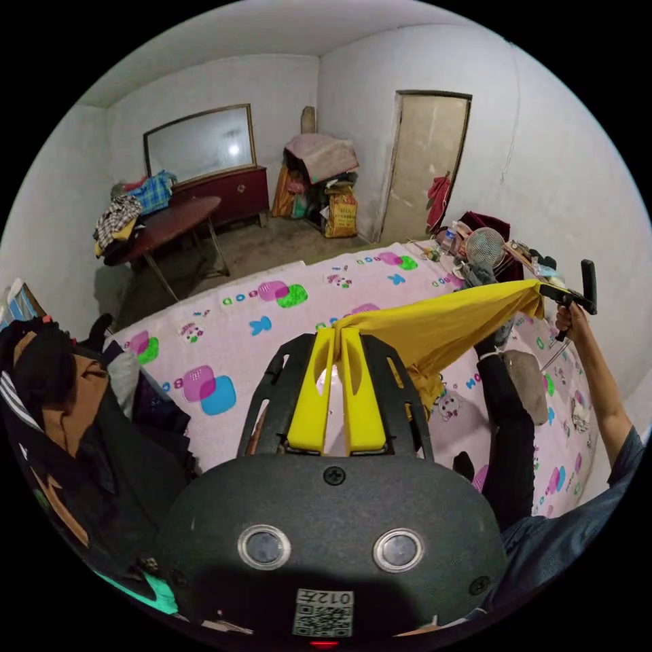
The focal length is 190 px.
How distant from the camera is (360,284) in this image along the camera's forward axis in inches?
31.96

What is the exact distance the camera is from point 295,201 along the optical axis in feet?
8.11

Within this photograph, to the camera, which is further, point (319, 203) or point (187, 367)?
point (319, 203)

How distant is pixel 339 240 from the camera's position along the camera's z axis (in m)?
2.35

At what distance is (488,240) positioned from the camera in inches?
27.59

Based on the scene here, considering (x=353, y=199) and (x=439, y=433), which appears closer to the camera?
(x=439, y=433)

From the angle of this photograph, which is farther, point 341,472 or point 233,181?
point 233,181

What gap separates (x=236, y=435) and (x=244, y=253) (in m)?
2.19

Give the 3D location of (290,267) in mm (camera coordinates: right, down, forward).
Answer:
(-170, -290, 833)

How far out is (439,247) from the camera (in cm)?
109.3

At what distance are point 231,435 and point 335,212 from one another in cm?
244.1

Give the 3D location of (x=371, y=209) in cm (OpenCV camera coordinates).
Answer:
(53.2, -148.6, 203.7)

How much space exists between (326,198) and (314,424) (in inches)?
105.51

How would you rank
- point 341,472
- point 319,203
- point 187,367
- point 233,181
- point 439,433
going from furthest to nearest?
point 319,203, point 233,181, point 187,367, point 439,433, point 341,472

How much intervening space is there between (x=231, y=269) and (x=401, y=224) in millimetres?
1957

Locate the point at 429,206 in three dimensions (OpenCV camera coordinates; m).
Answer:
(0.957, -1.166, 1.425)

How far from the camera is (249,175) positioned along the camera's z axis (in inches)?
71.74

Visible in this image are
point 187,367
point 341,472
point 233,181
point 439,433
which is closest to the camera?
point 341,472

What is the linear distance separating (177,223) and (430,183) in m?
2.17

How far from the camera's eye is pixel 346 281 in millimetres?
815

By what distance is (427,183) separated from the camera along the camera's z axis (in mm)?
1313

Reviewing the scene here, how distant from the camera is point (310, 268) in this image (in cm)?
85.0

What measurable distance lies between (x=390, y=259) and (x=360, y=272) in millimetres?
223
